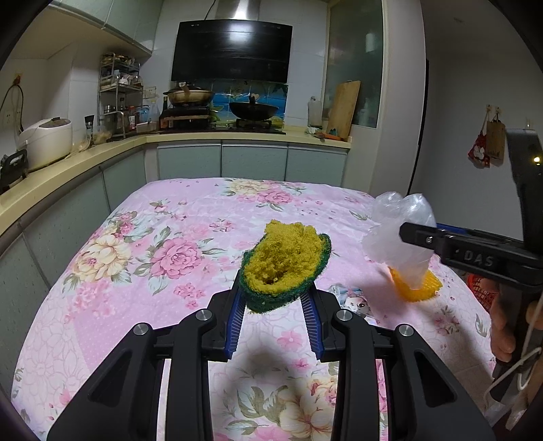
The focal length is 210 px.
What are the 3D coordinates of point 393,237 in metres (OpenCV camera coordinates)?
(0.113, 0.011, 0.169)

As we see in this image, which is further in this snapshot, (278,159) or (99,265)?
(278,159)

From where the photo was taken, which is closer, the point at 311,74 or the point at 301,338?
the point at 301,338

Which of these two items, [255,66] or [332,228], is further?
[255,66]

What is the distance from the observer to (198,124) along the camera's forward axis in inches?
42.96

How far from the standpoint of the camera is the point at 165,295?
0.204 metres

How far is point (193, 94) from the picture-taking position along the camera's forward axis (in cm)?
99.7

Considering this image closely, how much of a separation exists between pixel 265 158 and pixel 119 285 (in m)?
1.010

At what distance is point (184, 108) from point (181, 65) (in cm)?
45.6

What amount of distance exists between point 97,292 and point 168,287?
0.100 meters

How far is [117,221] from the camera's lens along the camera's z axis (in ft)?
1.013

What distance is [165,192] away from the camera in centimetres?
42.1

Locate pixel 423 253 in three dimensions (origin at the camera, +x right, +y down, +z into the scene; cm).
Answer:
(14.3, 2.6, 15.7)

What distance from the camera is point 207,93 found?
41.52 inches

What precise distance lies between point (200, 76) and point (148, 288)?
150.2 cm

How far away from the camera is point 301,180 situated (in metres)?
1.202

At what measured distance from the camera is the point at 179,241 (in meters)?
0.289

